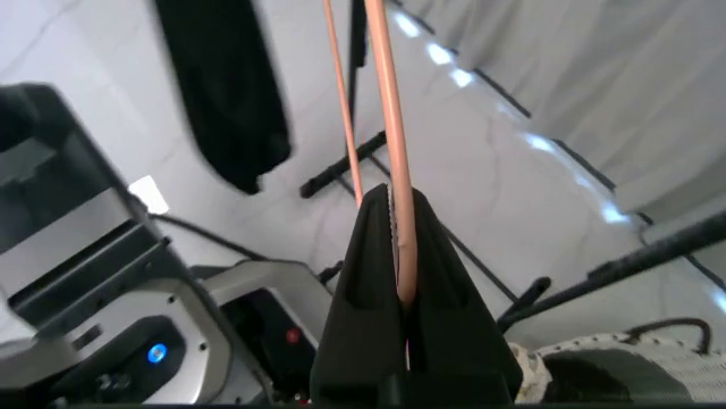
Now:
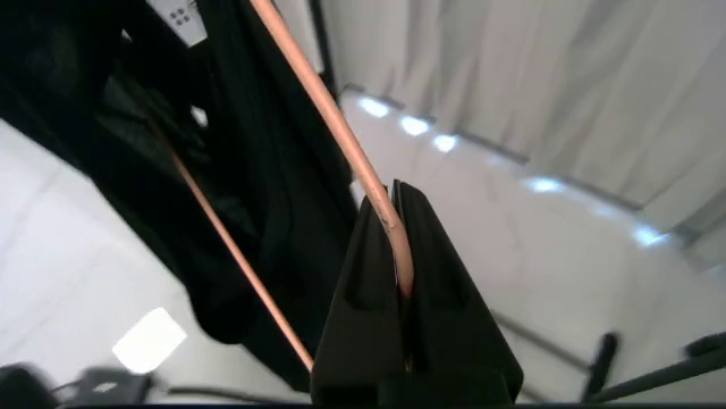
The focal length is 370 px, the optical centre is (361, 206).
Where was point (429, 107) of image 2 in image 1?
[457, 40]
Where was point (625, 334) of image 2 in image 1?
[555, 281]
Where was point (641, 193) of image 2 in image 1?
[619, 174]
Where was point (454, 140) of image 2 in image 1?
[470, 78]
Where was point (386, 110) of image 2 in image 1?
[417, 32]
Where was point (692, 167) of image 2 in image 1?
[672, 158]
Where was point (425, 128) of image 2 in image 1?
[448, 60]
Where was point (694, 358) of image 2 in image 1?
[592, 277]
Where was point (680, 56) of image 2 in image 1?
[702, 42]
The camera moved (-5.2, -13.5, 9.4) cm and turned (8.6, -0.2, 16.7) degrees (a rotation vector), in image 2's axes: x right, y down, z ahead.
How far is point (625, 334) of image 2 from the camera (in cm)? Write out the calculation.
Same point in image 1: (555, 281)
Lens distortion: small
Without the rotation = (555, 281) rotated by (-8.6, 0.2, -16.7) degrees = (585, 278)
Disparity in y = 278 - 334 = -56 px
Pixels from centre = 278 - 206 = 72 px
Depth = (focal length × move down - pixels from centre × move ahead) / disparity = (370 × (-13.5) - 72 × 9.4) / (-56) = (-4995 - 676.8) / (-56) = -5671.8 / (-56) = 101.3 cm
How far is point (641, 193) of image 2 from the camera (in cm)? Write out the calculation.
Same point in image 1: (619, 174)
Lens distortion: small
Without the rotation = (619, 174) rotated by (-8.6, 0.2, -16.7) degrees = (605, 157)
Disparity in x = 605 - 641 = -36 px
Pixels from centre = 605 - 361 = 244 px
Depth = (focal length × move right - pixels from centre × move ahead) / disparity = (370 × (-5.2) - 244 × 9.4) / (-36) = (-1924 - 2293.6) / (-36) = -4217.6 / (-36) = 117.2 cm
